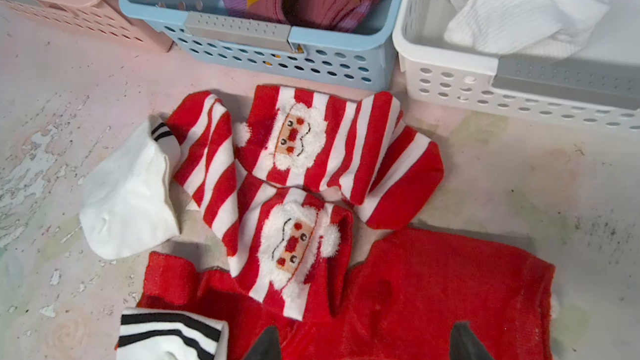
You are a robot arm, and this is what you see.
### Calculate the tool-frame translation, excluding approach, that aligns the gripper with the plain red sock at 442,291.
right 0.057 m / down 0.095 m

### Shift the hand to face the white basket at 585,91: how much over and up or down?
right 0.127 m / up 0.031 m

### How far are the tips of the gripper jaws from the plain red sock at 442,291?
0.150 m

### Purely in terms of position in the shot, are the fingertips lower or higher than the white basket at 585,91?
lower

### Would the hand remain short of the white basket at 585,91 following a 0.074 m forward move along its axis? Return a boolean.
true

